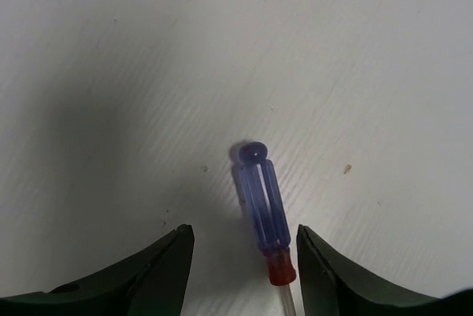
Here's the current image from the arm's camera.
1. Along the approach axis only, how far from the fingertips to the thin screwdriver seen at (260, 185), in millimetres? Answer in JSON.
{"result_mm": 21}
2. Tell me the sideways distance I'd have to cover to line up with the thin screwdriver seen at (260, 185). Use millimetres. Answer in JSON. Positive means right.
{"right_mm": 7}
